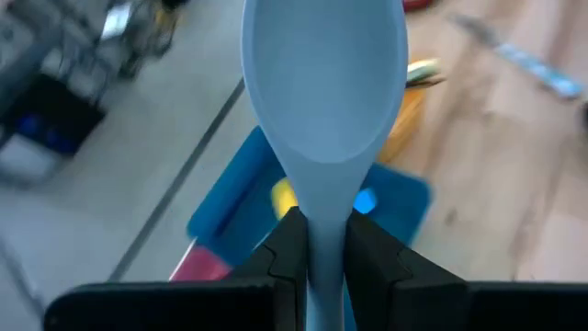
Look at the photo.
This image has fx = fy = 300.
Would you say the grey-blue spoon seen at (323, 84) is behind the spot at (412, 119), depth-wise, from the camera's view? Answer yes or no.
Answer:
no
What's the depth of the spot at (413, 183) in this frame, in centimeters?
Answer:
roughly 31.4cm
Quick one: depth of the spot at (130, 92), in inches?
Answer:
roughly 94.2in
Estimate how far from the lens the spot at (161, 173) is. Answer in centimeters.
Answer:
roughly 182.4cm
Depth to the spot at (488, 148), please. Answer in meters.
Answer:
roughly 0.361m
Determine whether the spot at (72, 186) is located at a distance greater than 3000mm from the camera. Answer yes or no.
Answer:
no
